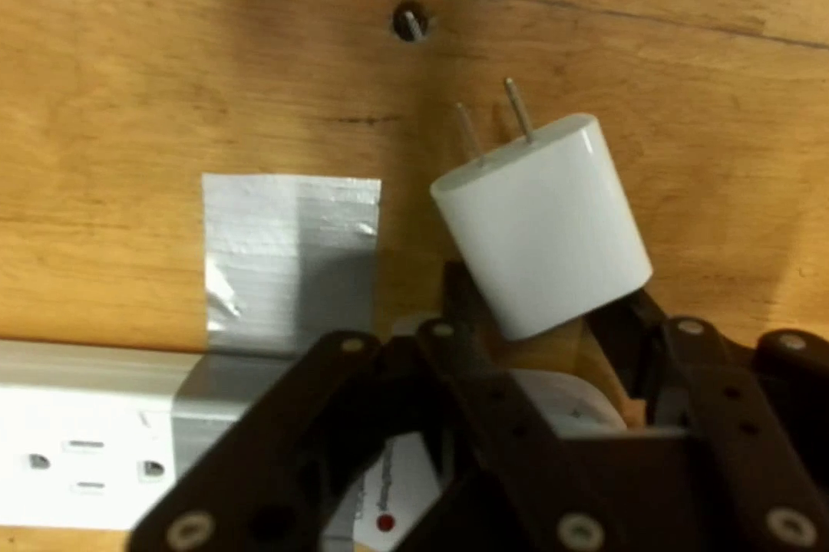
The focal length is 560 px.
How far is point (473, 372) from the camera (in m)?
0.102
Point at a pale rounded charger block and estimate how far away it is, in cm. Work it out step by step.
Location: (533, 205)
Edge pixels: (467, 264), (623, 193)
Size in pixels = √((623 − 467)² + (264 − 193)²) = 171 px
Actual size ≈ 4.1 cm
Distance = focal length × actual size ÷ size in pixels = 560 × 4.1 ÷ 171 = 13.4 cm
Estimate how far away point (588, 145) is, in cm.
12.6
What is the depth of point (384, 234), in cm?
15.9
